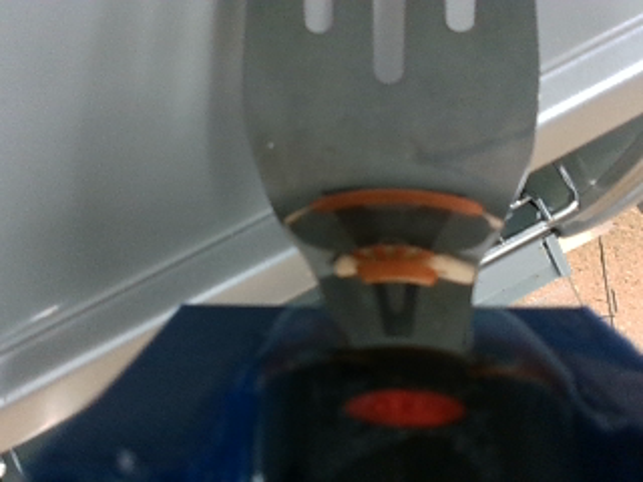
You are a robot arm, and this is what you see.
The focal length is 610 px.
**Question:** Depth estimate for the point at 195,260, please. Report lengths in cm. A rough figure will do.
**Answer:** around 12 cm

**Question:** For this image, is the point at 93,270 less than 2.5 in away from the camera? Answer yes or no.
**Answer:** no

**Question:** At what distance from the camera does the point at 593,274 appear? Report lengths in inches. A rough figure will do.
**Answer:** around 15 in

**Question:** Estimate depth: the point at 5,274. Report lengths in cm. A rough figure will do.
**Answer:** around 12 cm

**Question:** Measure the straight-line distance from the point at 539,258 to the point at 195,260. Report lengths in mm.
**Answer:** around 226 mm

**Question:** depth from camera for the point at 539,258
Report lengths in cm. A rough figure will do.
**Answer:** around 30 cm

